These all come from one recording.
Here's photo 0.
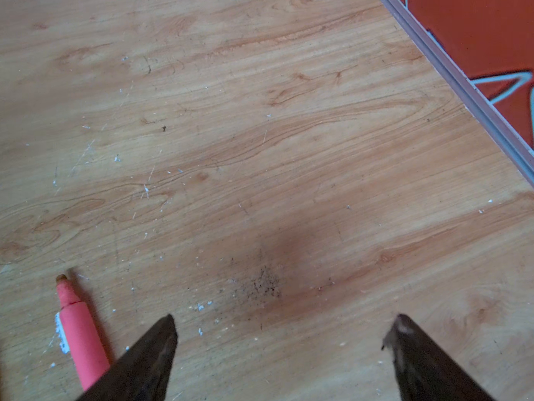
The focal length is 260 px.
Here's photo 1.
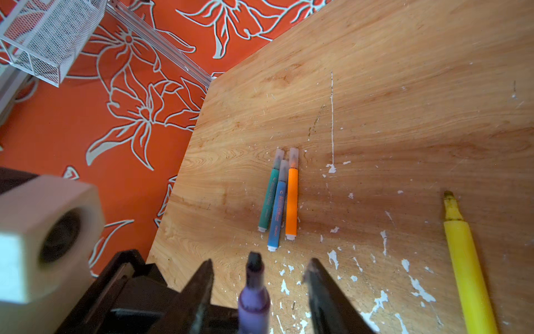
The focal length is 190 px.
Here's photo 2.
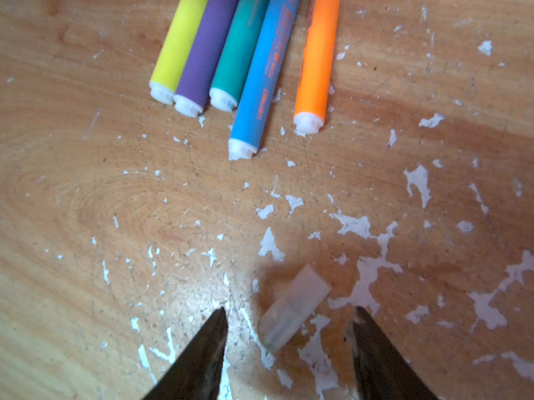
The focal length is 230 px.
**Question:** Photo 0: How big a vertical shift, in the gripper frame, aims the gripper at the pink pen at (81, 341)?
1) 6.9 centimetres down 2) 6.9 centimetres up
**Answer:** 1

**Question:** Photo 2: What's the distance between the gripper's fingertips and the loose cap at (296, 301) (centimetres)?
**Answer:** 1.7 centimetres

